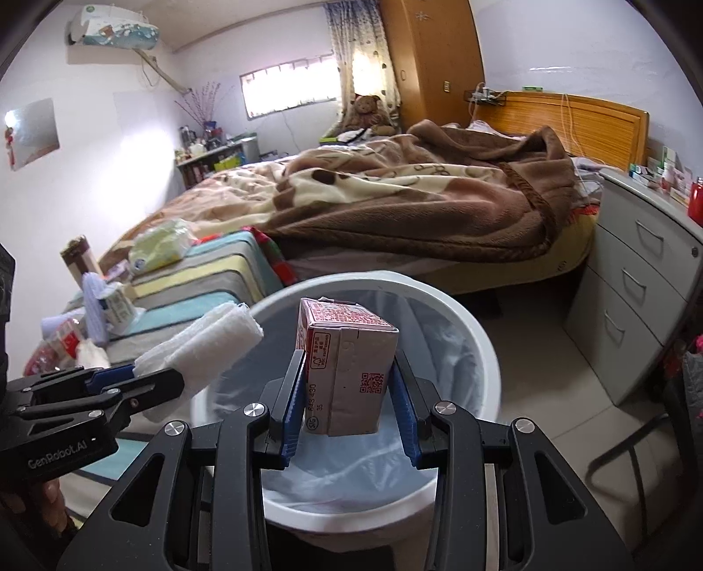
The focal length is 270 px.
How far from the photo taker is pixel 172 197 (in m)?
1.94

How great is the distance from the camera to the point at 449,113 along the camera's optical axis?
153.1 centimetres

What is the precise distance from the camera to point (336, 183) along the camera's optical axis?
0.71m

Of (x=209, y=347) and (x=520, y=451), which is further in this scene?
(x=209, y=347)

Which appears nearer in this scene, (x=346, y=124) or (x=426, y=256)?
(x=426, y=256)

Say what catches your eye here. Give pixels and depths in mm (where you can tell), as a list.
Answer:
- towel (211,347): 144 mm
- grey drawer cabinet (637,299)
- bin (475,347): 189 mm

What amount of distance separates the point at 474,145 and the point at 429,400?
1.02 metres

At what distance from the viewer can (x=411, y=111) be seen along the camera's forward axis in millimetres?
1827

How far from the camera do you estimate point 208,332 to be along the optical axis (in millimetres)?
147

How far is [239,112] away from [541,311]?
2892mm

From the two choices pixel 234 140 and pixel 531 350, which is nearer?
pixel 531 350

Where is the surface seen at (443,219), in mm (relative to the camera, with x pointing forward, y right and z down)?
(513, 200, -146)

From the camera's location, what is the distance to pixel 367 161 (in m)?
0.87

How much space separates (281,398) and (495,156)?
952 millimetres

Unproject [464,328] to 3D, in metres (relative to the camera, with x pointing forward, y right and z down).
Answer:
(0.207, 0.098, 0.031)

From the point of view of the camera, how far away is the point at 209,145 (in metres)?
2.05

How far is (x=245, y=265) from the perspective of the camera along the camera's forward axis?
39.6 cm

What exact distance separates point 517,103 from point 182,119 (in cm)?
288.4
